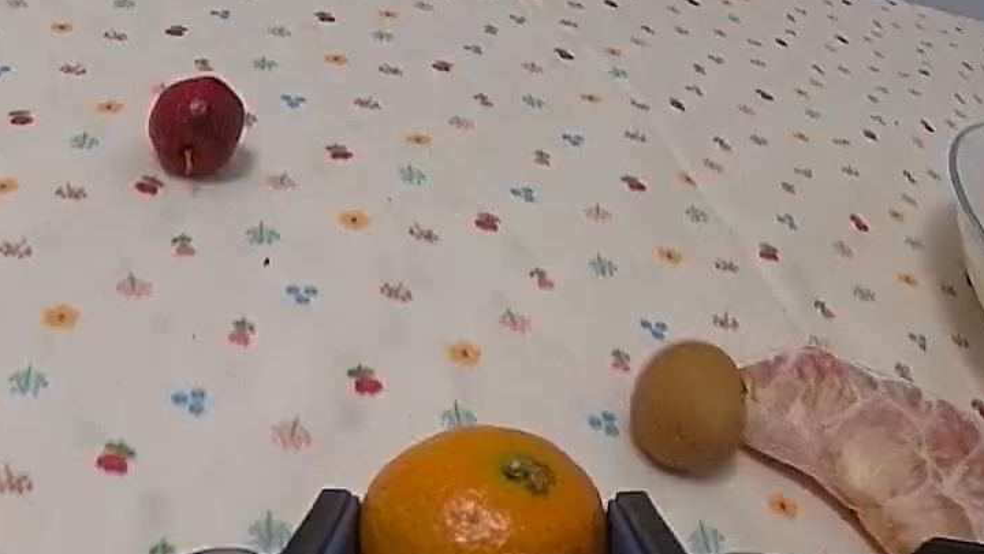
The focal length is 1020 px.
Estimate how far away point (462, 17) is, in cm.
37.6
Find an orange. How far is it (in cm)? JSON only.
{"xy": [480, 530], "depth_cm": 13.9}
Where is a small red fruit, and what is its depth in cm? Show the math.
Pixel: (198, 115)
Edge pixels: (171, 171), (218, 78)
Span in pixels = sqrt((218 - 171)^2 + (171 - 78)^2) = 104 px
Physical span: about 2.6 cm
Distance from the camera = focal length * physical span / span in pixels = 1020 * 2.6 / 104 = 25.5 cm
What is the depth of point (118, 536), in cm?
16.6
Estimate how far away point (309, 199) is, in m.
0.259
